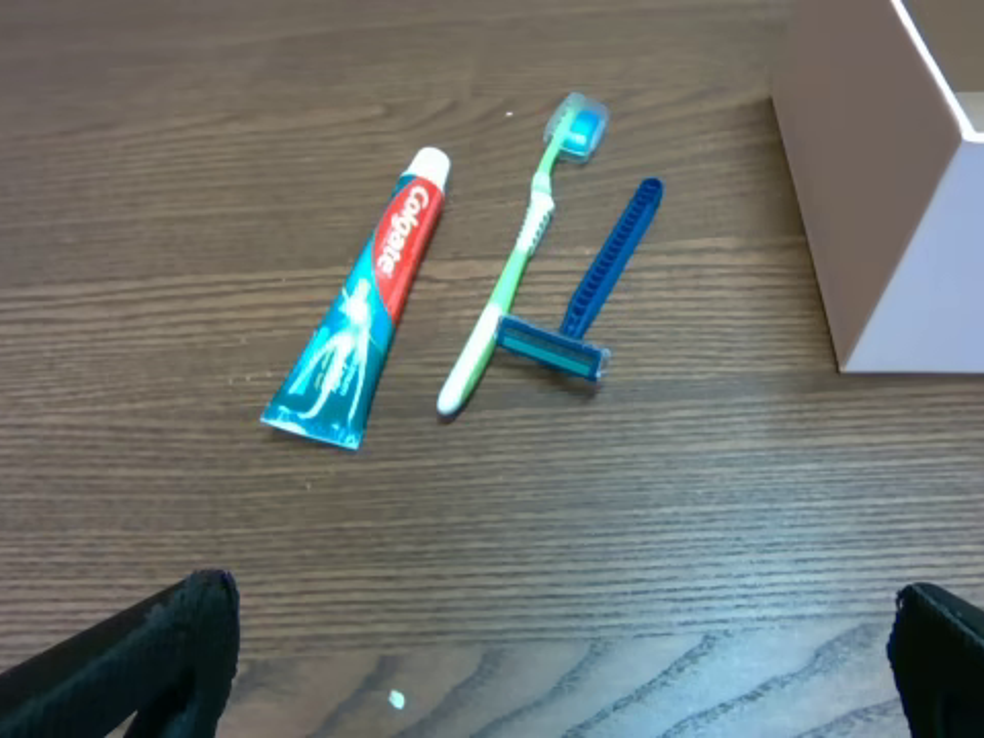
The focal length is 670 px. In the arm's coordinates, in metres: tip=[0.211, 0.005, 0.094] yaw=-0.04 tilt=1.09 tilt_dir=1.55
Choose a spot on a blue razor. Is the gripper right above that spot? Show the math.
Blue razor: pixel (548, 347)
Spot straight below the gripper: (574, 725)
Error right in the picture ≈ -0.011 m
Error up in the picture ≈ 0.121 m
Picture right, in the arm's axes = (cos(yaw), sin(yaw)) = (cos(-0.04), sin(-0.04)) = (0.999, -0.040)
Picture up, in the arm's axes = (-sin(yaw), cos(yaw)) = (0.040, 0.999)
Move = error right * picture right + error up * picture up = -0.011 * (0.999, -0.040) + 0.121 * (0.040, 0.999) = (-0.006, 0.121) m
New position = tip + move = (0.211, 0.005) + (-0.006, 0.121) = (0.205, 0.126) m
Distance to move = sqrt((-0.006)^2 + 0.121^2) = 0.121 m
Lined up (within 0.02 m)? 0.121 >= 0.02, so no
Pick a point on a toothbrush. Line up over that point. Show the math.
Toothbrush: pixel (575, 132)
Spot straight below the gripper: (574, 725)
Error right in the picture ≈ -0.001 m
Error up in the picture ≈ 0.258 m
Picture right, in the arm's axes = (cos(yaw), sin(yaw)) = (cos(-0.04), sin(-0.04)) = (0.999, -0.040)
Picture up, in the arm's axes = (-sin(yaw), cos(yaw)) = (0.040, 0.999)
Move = error right * picture right + error up * picture up = -0.001 * (0.999, -0.040) + 0.258 * (0.040, 0.999) = (0.009, 0.258) m
New position = tip + move = (0.211, 0.005) + (0.009, 0.258) = (0.220, 0.263) m
Distance to move = sqrt(0.009^2 + 0.258^2) = 0.258 m
Already lined up (within 0.02 m)? 0.258 >= 0.02, so no
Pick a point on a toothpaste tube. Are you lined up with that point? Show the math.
Toothpaste tube: pixel (318, 406)
Spot straight below the gripper: (574, 725)
Error right in the picture ≈ -0.091 m
Error up in the picture ≈ 0.098 m
Picture right, in the arm's axes = (cos(yaw), sin(yaw)) = (cos(-0.04), sin(-0.04)) = (0.999, -0.040)
Picture up, in the arm's axes = (-sin(yaw), cos(yaw)) = (0.040, 0.999)
Move = error right * picture right + error up * picture up = -0.091 * (0.999, -0.040) + 0.098 * (0.040, 0.999) = (-0.087, 0.102) m
New position = tip + move = (0.211, 0.005) + (-0.087, 0.102) = (0.124, 0.107) m
Distance to move = sqrt((-0.087)^2 + 0.102^2) = 0.134 m
Lined up (within 0.02 m)? 0.134 >= 0.02, so no
